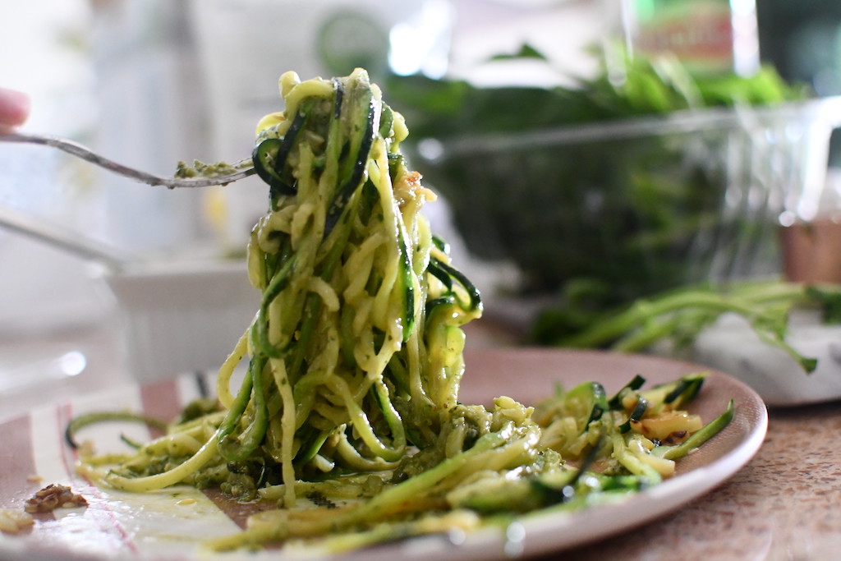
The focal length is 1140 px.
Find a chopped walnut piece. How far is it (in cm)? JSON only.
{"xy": [54, 498], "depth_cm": 38.1}
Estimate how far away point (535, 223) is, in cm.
67.6
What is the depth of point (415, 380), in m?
0.403
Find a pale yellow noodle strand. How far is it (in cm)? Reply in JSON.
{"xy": [286, 429], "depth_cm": 38.2}
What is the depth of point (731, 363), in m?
0.478
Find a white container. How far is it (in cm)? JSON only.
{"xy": [181, 315], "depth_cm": 57.9}
